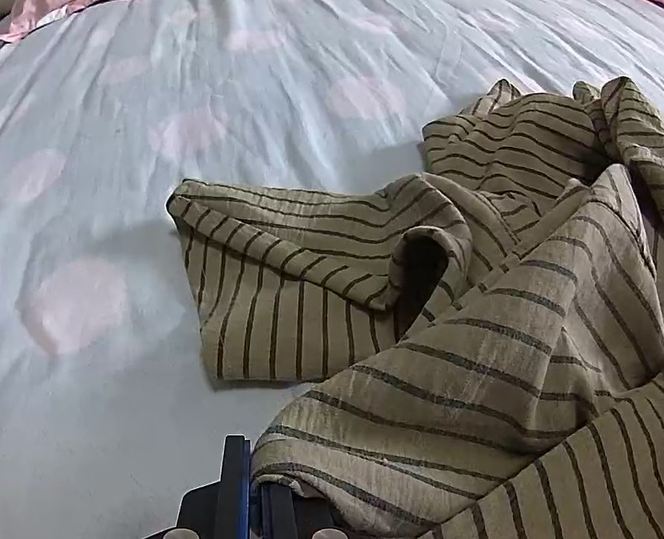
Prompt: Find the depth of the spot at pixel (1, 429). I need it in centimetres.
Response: 19.4

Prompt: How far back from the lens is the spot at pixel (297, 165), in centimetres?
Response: 32.3

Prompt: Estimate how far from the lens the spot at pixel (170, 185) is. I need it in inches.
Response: 12.5

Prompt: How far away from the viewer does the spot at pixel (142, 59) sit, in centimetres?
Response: 49.0

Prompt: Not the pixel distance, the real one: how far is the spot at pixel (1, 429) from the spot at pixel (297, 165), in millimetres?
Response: 260

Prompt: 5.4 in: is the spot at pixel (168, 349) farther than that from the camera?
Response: Yes.

